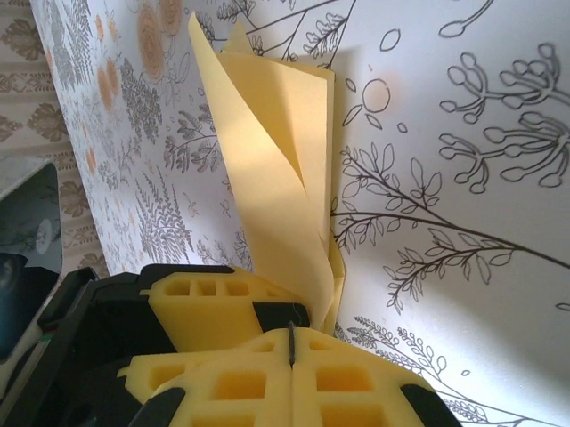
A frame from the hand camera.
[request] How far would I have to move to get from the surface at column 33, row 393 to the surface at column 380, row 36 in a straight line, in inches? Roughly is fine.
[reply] They're about 5 inches apart.
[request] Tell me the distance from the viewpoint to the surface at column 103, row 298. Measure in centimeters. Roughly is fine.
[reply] Its depth is about 13 centimeters.
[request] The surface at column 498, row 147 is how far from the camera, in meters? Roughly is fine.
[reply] About 0.07 meters.
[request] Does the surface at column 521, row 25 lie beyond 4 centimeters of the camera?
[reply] Yep.
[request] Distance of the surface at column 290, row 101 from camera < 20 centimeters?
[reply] Yep.
